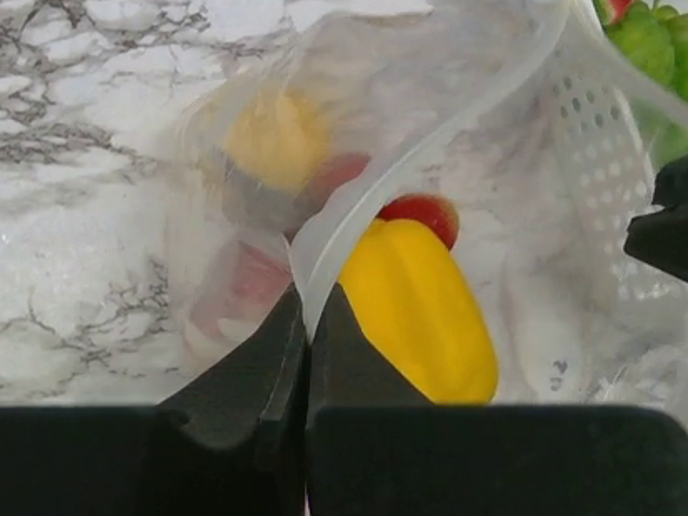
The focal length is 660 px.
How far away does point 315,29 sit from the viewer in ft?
1.276

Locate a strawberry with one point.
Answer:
(420, 213)

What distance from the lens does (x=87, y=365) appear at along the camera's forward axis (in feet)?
1.129

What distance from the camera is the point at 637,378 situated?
1.407 feet

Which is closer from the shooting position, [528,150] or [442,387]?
[442,387]

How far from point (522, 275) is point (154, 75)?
0.832 ft

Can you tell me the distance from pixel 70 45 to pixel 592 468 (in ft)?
1.262

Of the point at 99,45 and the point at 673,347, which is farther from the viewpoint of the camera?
the point at 673,347

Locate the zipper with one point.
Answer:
(450, 130)

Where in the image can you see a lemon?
(279, 135)

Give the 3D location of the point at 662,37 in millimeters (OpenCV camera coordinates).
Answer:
(185, -128, 369)

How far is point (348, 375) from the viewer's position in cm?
9.1

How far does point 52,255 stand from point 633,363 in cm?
36.0

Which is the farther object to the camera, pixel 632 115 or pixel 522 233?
pixel 522 233

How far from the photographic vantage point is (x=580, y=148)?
0.397 metres

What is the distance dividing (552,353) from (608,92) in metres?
0.164

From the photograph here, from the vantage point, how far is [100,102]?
35.7cm

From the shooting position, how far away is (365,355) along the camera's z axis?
0.326ft

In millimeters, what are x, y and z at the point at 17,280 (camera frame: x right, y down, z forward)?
(-169, 11, 339)

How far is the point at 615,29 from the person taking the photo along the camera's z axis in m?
0.369
